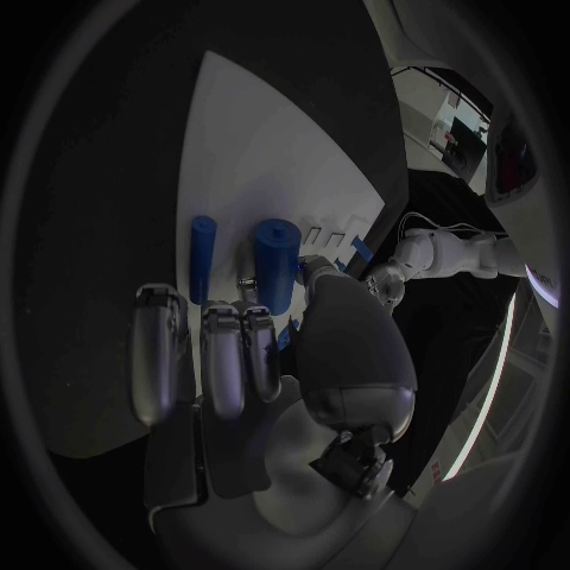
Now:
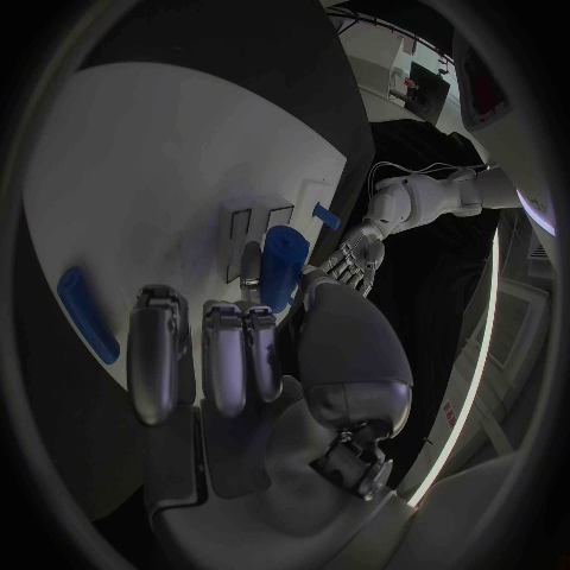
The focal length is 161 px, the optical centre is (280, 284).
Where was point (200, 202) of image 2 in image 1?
[295, 211]
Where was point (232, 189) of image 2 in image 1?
[313, 209]
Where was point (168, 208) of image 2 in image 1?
[278, 206]
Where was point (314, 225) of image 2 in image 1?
[350, 252]
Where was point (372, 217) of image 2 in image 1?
[398, 260]
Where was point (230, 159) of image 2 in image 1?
[319, 189]
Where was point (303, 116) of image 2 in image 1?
[364, 168]
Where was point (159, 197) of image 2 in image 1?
[277, 197]
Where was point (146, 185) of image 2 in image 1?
[274, 186]
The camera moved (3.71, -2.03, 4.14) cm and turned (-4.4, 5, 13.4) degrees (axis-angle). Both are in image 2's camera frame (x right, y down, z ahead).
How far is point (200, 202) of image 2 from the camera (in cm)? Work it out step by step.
Same point in image 1: (295, 211)
Lens distortion: too large to triangulate
Depth: about 8.6 cm
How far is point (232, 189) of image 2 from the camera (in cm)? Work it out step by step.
Same point in image 1: (313, 209)
Lens distortion: too large to triangulate
Depth: about 10.2 cm
